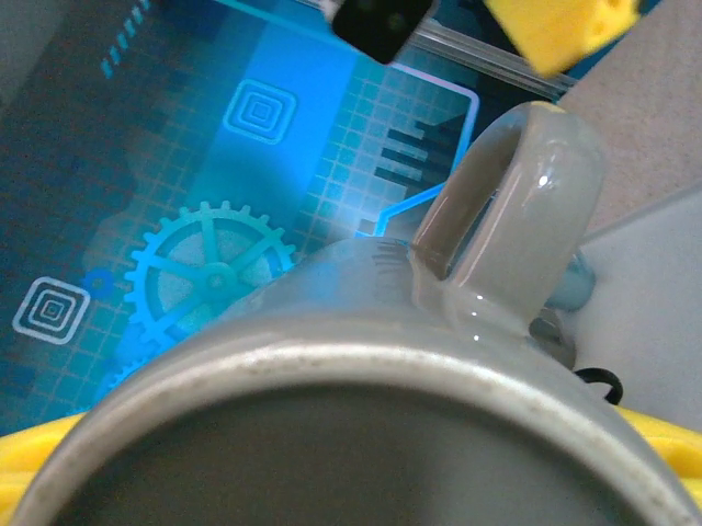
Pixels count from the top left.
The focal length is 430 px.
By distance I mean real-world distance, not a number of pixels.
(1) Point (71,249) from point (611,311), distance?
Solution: Approx. 78.9 cm
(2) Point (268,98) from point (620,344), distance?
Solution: Approx. 69.2 cm
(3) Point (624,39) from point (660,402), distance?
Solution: Approx. 57.5 cm
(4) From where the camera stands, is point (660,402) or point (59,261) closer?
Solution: Point (660,402)
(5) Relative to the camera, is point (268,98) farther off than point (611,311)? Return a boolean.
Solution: True
